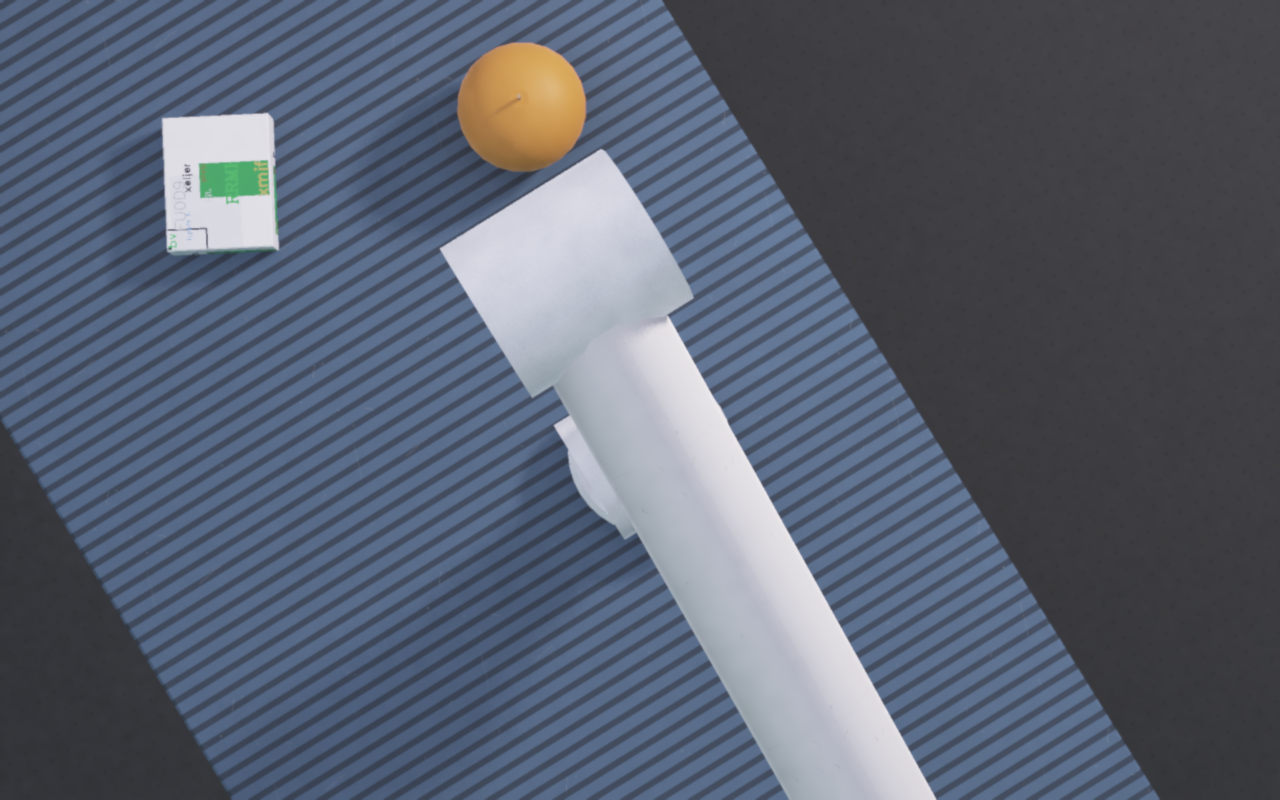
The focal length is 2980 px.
Find the distance between the surface at 1102,139 and the surface at 242,140. Give it in metres. Roughly is fine. Reply in plain English.

The surface at 242,140 lies at a distance from the surface at 1102,139 of about 1.0 metres.

Need the camera-distance difference: the box at 220,184 minus the surface at 736,453. Give it in metres. Roughly is fine. Reply in plain English.

The extra depth of the box at 220,184 over the surface at 736,453 is 0.5 metres.

Is the surface at 571,428 more distant from the camera than 0.9 metres?

yep

Say the depth of the surface at 505,362. Give it in metres. Roughly is fine. Reply in plain English.

Relative to the camera, the surface at 505,362 sits at a depth of 1.9 metres.

So how far away from us is the surface at 1102,139 in this picture (metres)? Roughly is fine. Reply in plain English.

The surface at 1102,139 appears at a camera distance of 2.6 metres.

